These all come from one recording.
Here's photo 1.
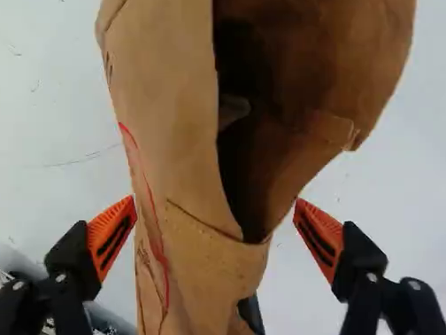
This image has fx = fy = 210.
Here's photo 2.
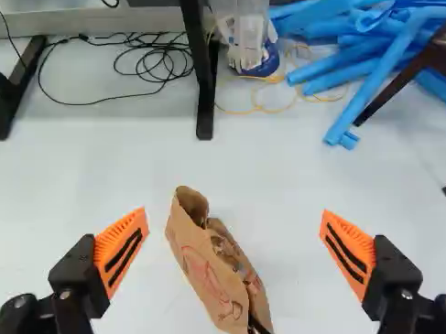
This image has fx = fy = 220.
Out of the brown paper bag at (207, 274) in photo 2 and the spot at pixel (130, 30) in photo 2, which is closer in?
the brown paper bag at (207, 274) in photo 2
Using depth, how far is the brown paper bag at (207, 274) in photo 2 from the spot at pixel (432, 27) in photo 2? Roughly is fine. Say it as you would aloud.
one hundred twenty-eight centimetres
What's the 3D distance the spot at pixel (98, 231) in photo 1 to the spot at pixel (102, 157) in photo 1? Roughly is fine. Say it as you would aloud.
twenty-eight centimetres
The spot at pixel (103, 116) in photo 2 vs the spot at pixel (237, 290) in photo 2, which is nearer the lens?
the spot at pixel (237, 290) in photo 2
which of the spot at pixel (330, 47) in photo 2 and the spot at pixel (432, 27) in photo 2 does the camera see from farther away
the spot at pixel (330, 47) in photo 2
